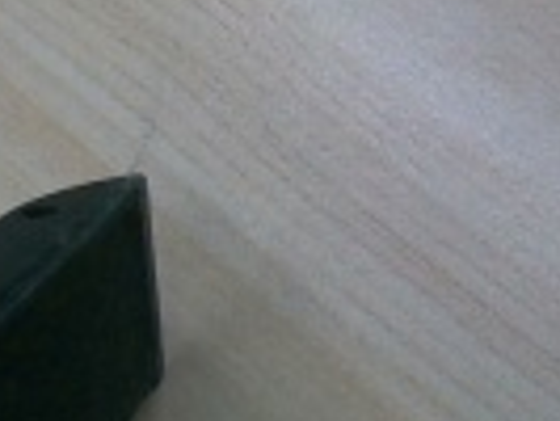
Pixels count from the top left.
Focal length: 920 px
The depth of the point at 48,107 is 0.123 m.
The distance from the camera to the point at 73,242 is 0.075 m.
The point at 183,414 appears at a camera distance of 0.104 m.
